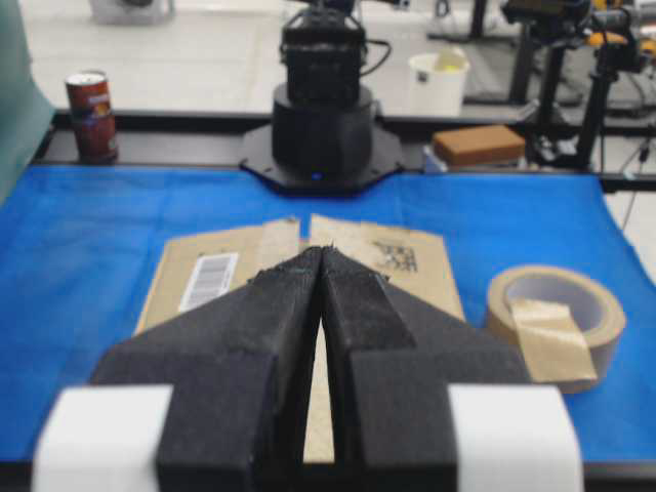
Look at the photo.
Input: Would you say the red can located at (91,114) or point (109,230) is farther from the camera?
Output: The red can located at (91,114) is further.
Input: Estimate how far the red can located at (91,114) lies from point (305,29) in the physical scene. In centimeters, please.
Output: I get 29.4 centimeters.
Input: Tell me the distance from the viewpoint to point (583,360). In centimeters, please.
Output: About 46.9 centimeters from the camera.
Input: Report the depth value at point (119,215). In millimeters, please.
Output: It's about 697 millimeters away.
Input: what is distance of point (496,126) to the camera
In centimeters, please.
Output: I'd say 86.0 centimeters.
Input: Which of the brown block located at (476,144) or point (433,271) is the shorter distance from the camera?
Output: Point (433,271) is in front.
